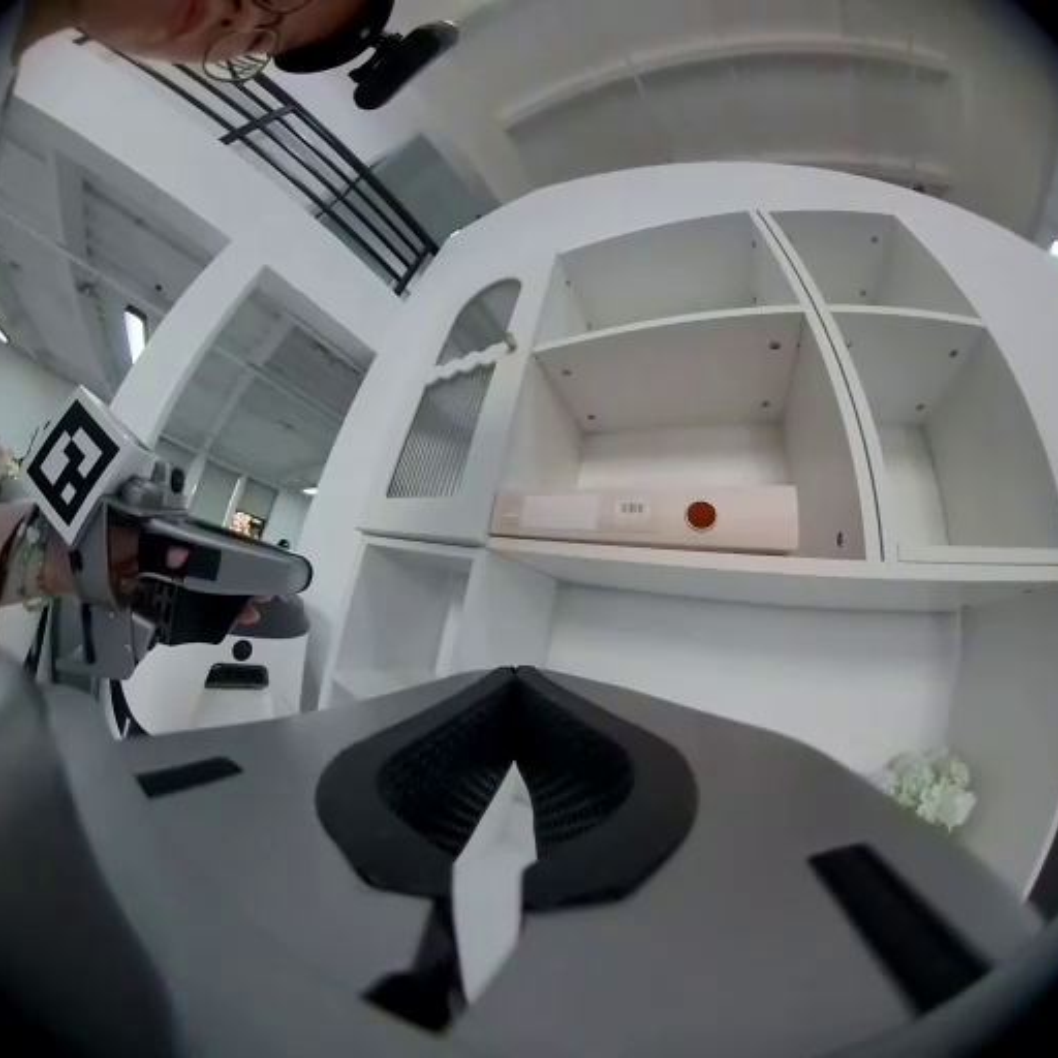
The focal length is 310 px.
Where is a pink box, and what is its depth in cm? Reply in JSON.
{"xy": [654, 513], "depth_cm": 27.6}
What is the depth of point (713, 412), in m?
0.456
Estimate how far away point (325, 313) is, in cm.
124.5
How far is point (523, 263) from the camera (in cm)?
54.5
